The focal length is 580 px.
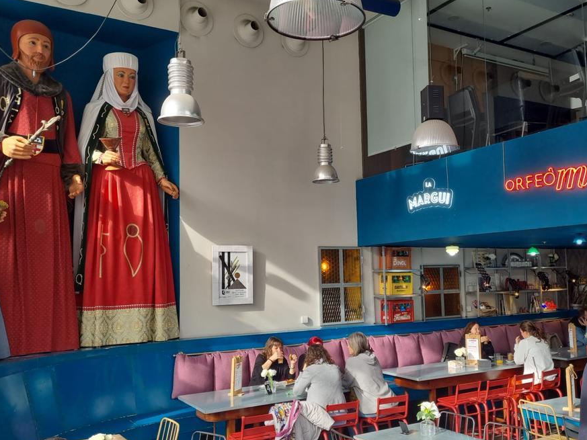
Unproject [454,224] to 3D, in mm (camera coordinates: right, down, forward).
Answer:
(1981, 58, 7022)

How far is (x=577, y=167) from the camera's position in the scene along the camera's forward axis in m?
5.65

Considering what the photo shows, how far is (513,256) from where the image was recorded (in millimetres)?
10599

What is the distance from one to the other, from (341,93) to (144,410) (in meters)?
5.30

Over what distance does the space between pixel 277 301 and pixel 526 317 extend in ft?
17.0

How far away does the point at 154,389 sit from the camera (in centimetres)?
674

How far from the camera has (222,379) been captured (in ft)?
23.0

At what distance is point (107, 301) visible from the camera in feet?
22.0

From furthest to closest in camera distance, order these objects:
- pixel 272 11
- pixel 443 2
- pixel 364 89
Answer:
pixel 364 89, pixel 443 2, pixel 272 11

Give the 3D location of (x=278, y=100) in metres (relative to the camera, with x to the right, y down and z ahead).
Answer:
(-0.21, -1.72, 8.31)

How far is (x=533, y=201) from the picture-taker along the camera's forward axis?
6.06m

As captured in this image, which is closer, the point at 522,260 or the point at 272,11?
the point at 272,11

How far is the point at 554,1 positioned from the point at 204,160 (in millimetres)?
4565

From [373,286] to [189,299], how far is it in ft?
9.73

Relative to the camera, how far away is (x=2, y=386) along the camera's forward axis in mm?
5186

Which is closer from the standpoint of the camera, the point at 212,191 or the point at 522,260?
the point at 212,191

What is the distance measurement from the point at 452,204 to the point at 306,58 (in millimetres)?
3256

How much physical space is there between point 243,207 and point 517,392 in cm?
417

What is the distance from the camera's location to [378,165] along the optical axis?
8762mm

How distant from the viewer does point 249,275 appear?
775 centimetres

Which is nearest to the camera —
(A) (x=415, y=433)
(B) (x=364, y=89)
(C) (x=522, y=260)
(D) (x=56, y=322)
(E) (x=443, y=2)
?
(A) (x=415, y=433)

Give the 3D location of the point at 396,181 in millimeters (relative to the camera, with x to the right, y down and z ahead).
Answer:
(1457, -552, 8104)

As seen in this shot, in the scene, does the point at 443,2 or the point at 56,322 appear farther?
the point at 443,2
